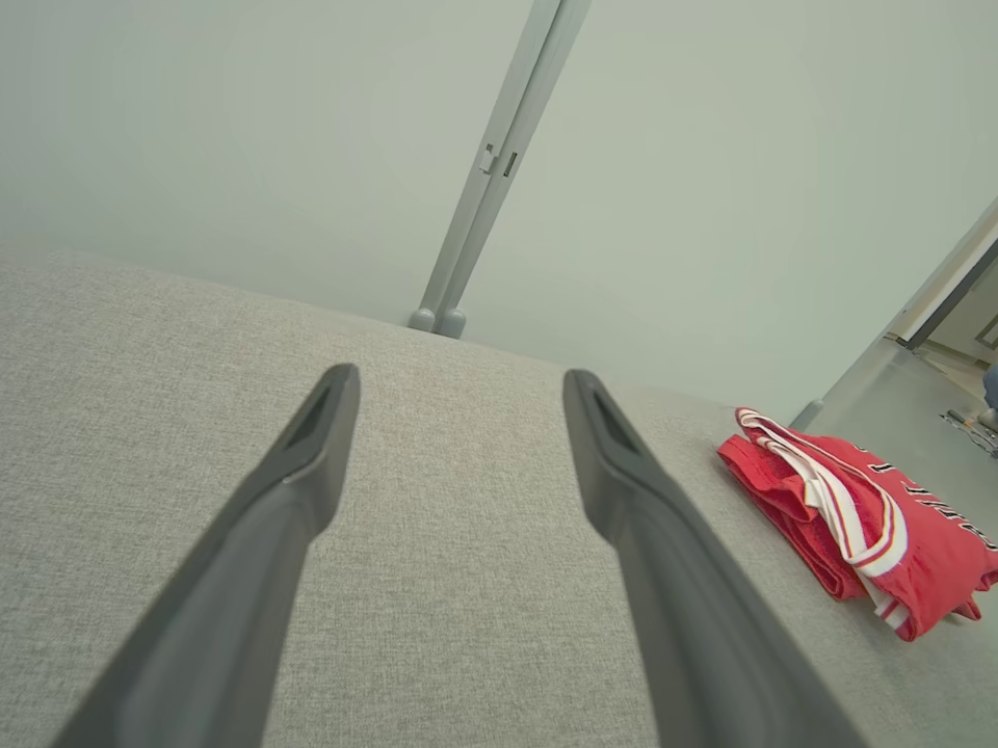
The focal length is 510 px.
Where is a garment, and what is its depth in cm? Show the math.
Position in the image: (871, 519)
Edge pixels: (729, 438), (980, 612)
Apparent size = √((980 − 729)² + (612 − 438)²) = 305 px
Physical size ≈ 22.8 cm
Distance from the camera = focal length × physical size ÷ apparent size = 510 × 22.8 ÷ 305 = 38.1 cm
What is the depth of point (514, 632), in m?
0.237
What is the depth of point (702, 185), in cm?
78.8
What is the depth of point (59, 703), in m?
0.157
